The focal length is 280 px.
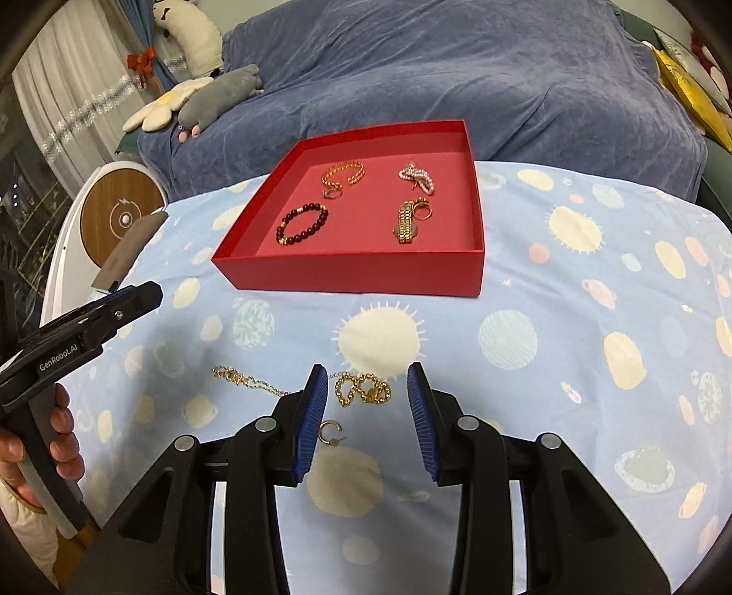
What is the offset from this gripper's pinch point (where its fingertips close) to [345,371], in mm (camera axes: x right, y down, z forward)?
(-16, 18, 71)

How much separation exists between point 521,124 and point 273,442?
0.81 metres

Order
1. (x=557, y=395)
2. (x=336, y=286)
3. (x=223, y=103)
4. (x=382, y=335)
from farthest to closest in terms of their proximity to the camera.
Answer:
(x=223, y=103) > (x=336, y=286) > (x=382, y=335) > (x=557, y=395)

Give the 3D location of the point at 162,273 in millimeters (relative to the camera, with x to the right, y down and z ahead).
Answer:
(-308, -36, 343)

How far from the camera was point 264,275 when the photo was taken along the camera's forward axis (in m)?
0.24

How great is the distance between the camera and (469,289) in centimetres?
20.0

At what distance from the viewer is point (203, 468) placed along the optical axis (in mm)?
62

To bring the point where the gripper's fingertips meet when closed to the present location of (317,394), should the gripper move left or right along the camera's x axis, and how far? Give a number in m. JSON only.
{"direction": "left", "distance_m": 0.019}

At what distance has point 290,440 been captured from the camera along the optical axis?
0.07 m

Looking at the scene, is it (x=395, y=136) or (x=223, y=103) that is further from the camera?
(x=223, y=103)

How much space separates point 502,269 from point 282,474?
219mm

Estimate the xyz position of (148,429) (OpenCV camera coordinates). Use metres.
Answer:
(-0.224, 0.136, 0.200)

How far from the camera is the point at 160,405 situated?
215 mm

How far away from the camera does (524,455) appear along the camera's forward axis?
6.5cm

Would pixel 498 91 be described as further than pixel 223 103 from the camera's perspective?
No

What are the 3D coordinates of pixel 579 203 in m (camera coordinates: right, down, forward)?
(0.244, -0.107, 0.241)

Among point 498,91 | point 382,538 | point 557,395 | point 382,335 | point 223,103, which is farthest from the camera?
point 223,103

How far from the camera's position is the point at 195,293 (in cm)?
29.6

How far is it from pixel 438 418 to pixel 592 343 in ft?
0.54

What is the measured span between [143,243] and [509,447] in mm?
619

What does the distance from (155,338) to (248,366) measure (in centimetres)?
16.5

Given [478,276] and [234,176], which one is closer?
[478,276]

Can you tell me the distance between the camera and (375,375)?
7.61 inches

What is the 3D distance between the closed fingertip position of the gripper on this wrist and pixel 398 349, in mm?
75

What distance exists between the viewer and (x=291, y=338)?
0.746ft

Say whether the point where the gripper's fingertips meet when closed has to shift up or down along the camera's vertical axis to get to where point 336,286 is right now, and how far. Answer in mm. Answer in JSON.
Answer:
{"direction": "up", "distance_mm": 46}

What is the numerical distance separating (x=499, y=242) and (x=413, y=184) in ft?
0.43
